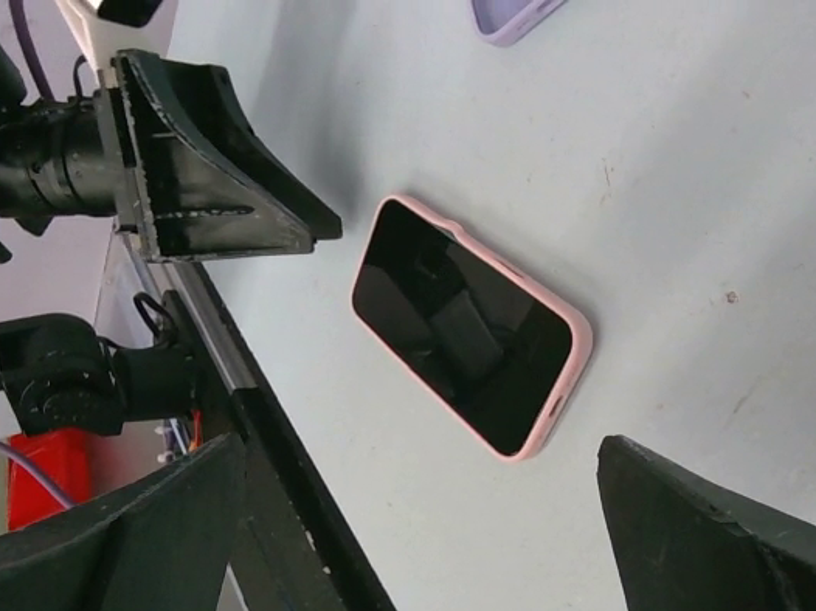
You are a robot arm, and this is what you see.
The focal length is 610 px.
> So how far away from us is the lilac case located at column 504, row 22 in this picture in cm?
27.3 cm
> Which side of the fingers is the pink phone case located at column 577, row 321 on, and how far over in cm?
right: 6.2 cm
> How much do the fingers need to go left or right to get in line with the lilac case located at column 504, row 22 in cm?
right: 3.6 cm
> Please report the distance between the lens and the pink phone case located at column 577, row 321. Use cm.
24.6 cm
